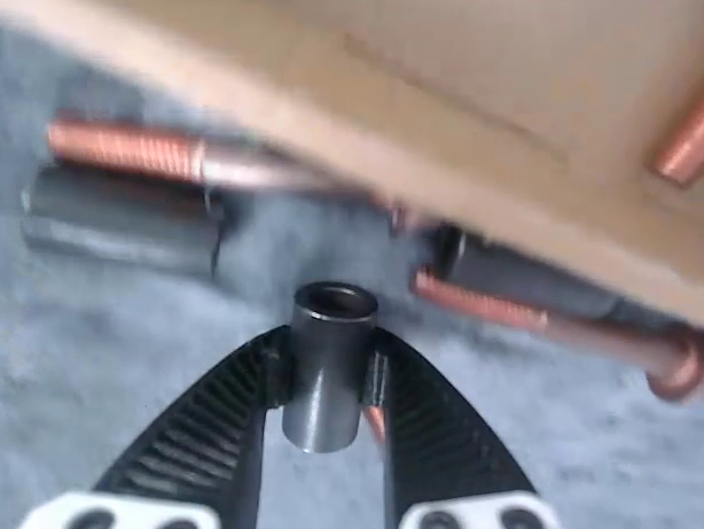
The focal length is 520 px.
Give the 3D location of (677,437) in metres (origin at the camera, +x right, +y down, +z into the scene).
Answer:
(0.090, 0.048, 0.143)

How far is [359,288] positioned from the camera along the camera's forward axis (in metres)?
0.118

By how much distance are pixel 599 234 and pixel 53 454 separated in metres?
0.150

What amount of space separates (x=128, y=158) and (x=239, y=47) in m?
0.045

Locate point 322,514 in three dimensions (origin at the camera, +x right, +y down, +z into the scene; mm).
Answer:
(-9, 75, 157)

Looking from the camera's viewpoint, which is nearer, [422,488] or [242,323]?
[422,488]

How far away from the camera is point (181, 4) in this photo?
2.58 inches

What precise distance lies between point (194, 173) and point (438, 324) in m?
0.065

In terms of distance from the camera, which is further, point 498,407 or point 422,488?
point 498,407

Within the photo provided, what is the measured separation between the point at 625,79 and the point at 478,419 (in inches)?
2.72

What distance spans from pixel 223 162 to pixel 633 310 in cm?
9.8

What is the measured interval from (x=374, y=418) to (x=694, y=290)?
0.082 m

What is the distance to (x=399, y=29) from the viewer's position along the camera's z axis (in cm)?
9.2

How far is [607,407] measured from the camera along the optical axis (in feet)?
0.449

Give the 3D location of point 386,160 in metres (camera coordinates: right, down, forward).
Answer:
(0.004, -0.012, 0.061)

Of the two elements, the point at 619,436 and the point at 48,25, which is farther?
the point at 619,436

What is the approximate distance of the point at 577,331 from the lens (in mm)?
112

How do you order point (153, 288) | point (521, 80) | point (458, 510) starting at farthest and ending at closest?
point (153, 288)
point (521, 80)
point (458, 510)

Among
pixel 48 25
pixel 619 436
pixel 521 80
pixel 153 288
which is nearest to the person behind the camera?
pixel 48 25

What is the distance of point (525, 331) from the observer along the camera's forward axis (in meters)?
0.114

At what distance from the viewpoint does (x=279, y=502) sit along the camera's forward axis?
0.154 meters

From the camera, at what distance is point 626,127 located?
100 millimetres

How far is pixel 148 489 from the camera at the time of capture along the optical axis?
79 millimetres
